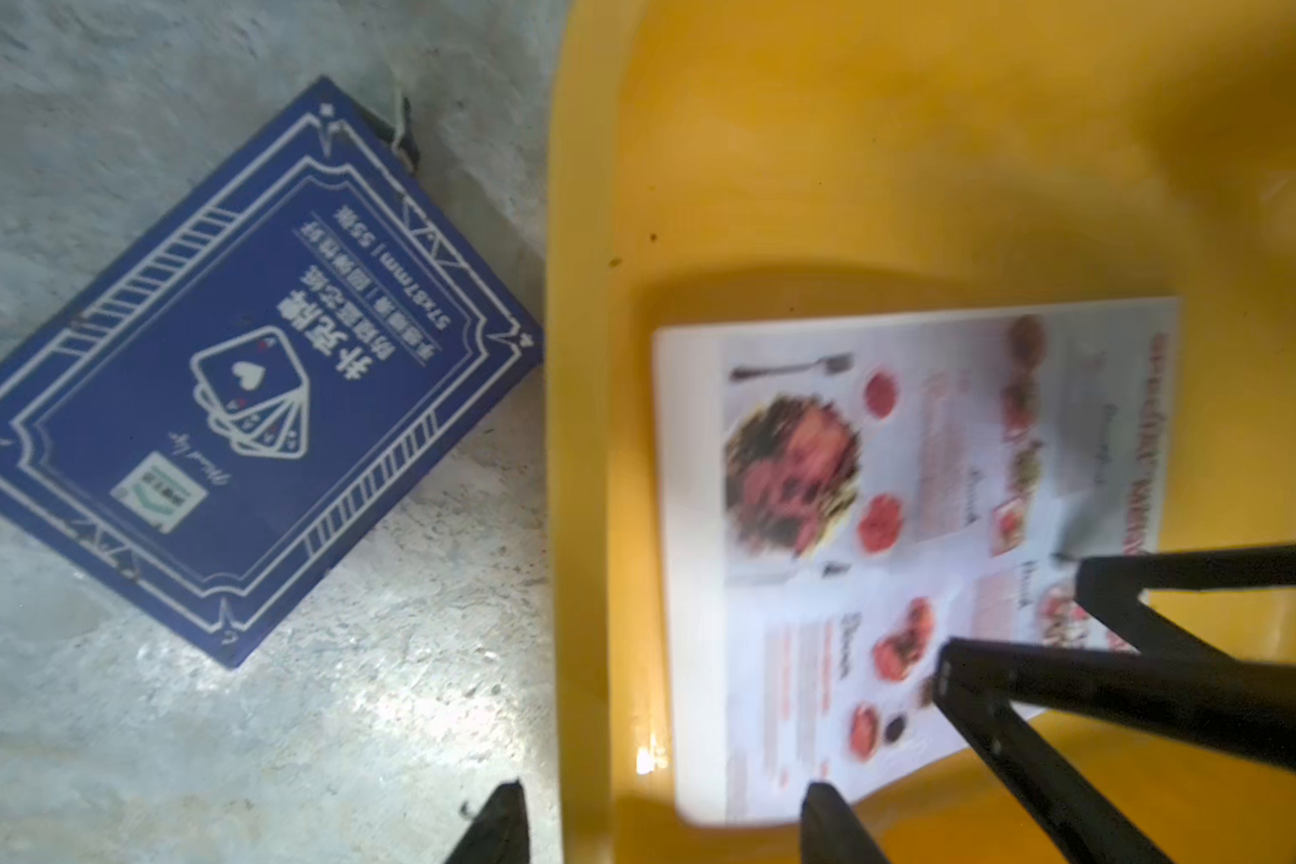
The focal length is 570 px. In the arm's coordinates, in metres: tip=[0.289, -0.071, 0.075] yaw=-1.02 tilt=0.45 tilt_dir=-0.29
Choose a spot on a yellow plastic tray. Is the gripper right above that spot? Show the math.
Yellow plastic tray: pixel (880, 136)
Going straight down, the gripper lands at: (583, 633)
Error right in the image ≈ 0.077 m
Error up in the image ≈ 0.121 m
Image right, in the arm's axes = (cos(yaw), sin(yaw)) = (cos(-1.02), sin(-1.02)) = (0.523, -0.852)
Image up, in the arm's axes = (-sin(yaw), cos(yaw)) = (0.852, 0.523)
Move = error right × image right + error up × image up = 0.077 × (0.523, -0.852) + 0.121 × (0.852, 0.523) = (0.143, -0.002) m
Goal = tip + move = (0.289, -0.071) + (0.143, -0.002) = (0.432, -0.073) m
Distance to move = √(0.143² + (-0.002)²) = 0.143 m
Lined up (within 0.02 m)? 0.143 ≥ 0.02, so no
